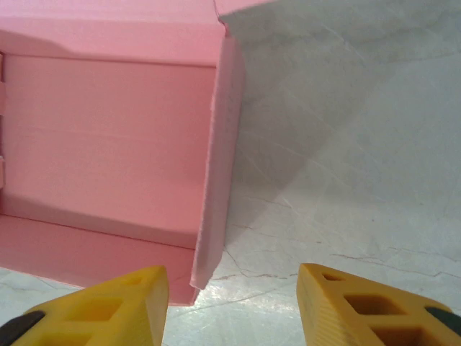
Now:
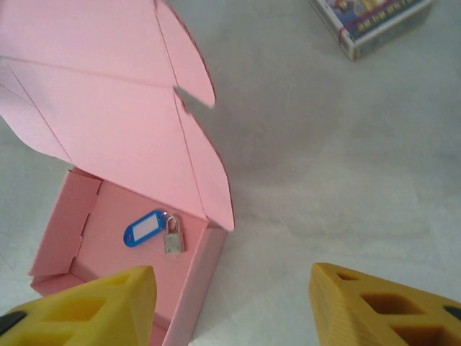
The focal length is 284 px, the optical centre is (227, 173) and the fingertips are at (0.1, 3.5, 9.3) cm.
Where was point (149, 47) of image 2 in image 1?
out of view
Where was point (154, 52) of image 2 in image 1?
out of view
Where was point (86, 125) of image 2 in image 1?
out of view
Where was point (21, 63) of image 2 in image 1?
out of view
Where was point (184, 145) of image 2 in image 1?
out of view
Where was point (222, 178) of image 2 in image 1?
out of view
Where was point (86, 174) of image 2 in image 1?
out of view
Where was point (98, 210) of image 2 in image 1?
[14, 108]
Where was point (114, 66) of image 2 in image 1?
out of view
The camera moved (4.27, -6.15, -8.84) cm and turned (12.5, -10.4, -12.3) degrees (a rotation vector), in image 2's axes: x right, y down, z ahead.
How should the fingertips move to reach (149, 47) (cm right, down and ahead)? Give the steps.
Match in image 1: out of view, so can't triangulate
Depth ≈ 12.0 cm
Right of the camera = (x - centre x) · depth / focal length = (149 - 227) · 12.0 / 284 = -3.3 cm
Down from the camera = (y - centre y) · depth / focal length = (47 - 173) · 12.0 / 284 = -5.3 cm
From the fingertips = (right, down, depth) - fingertips = (-3.3, -5.3, 12.0) - (0.1, 3.5, 9.3) = (-3.4, -8.8, 2.7) cm
Between the fingers? no
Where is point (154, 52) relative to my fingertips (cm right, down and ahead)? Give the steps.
Match in image 1: out of view, so can't triangulate
Depth ≈ 12.0 cm
Right of the camera = (x - centre x) · depth / focal length = (154 - 227) · 12.0 / 284 = -3.1 cm
Down from the camera = (y - centre y) · depth / focal length = (52 - 173) · 12.0 / 284 = -5.1 cm
From the fingertips = (right, down, depth) - fingertips = (-3.1, -5.1, 12.0) - (0.1, 3.5, 9.3) = (-3.2, -8.6, 2.7) cm
Between the fingers? no
